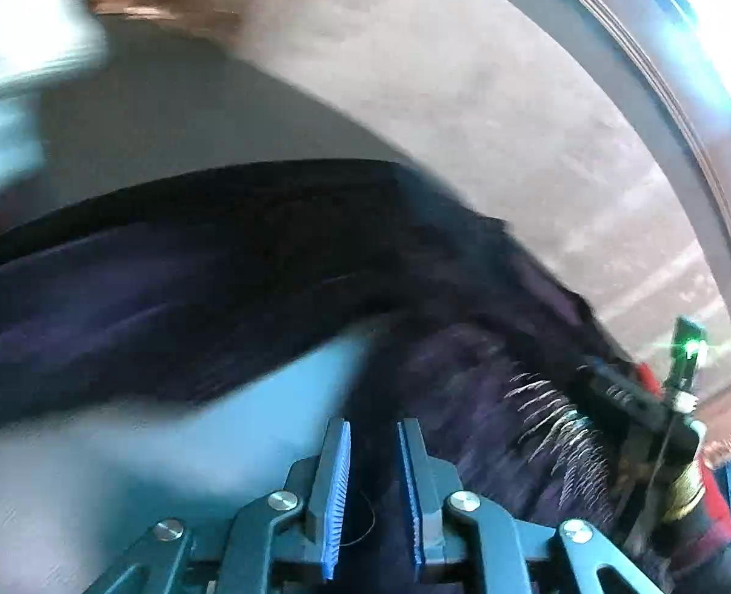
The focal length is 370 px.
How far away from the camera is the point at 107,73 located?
18.0 cm

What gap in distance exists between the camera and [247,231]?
0.176 m

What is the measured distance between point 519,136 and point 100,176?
16.96 inches

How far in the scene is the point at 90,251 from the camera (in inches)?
4.53

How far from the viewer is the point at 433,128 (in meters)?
0.416

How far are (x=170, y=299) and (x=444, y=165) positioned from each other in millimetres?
395

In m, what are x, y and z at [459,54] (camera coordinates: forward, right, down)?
(0.349, 0.102, -0.276)

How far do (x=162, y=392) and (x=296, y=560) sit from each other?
0.282ft

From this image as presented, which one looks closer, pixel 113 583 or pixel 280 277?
pixel 113 583

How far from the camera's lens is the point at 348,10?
0.329 m

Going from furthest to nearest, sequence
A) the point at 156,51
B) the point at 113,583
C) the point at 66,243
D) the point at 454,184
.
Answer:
the point at 454,184 → the point at 156,51 → the point at 66,243 → the point at 113,583

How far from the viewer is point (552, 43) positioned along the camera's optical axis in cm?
31.2

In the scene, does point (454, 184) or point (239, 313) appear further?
point (454, 184)

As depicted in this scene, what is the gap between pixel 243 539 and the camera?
0.193ft

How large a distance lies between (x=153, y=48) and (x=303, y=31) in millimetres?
185

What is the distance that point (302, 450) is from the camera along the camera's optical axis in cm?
14.0

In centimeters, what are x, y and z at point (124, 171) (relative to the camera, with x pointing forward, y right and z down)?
(15.1, -12.0, -6.5)

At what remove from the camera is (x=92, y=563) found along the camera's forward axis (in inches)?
2.70

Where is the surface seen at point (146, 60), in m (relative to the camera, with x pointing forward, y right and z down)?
(0.216, -0.173, -0.193)

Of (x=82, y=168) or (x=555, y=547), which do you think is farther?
(x=82, y=168)

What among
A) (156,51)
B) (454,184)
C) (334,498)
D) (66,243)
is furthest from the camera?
(454,184)

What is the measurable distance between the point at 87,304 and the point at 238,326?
0.063 m

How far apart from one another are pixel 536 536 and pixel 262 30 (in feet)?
1.626
